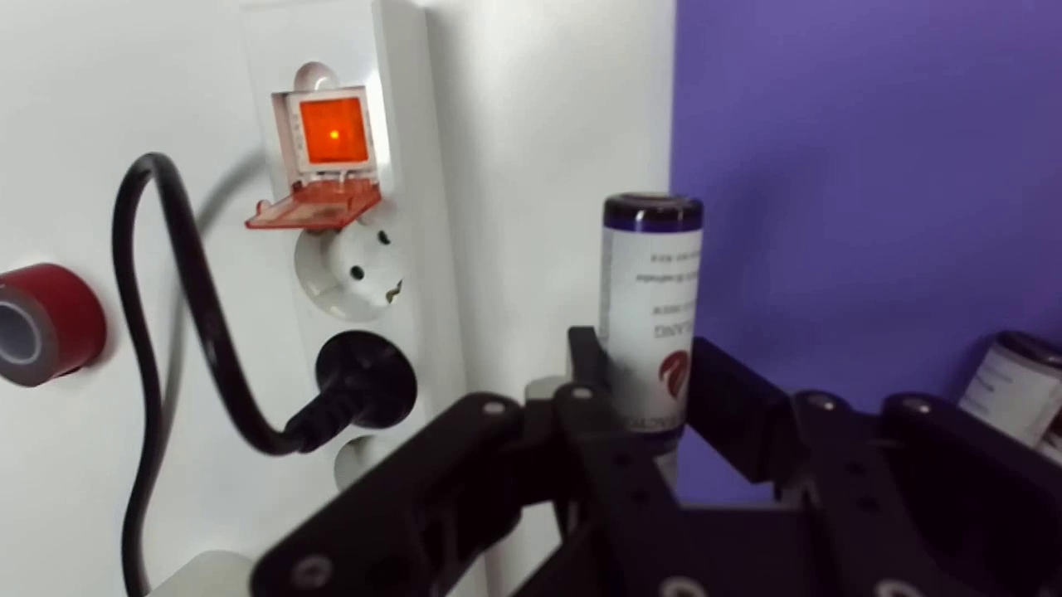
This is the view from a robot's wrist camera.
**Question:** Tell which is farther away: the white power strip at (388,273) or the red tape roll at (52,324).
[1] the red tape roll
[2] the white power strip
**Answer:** 1

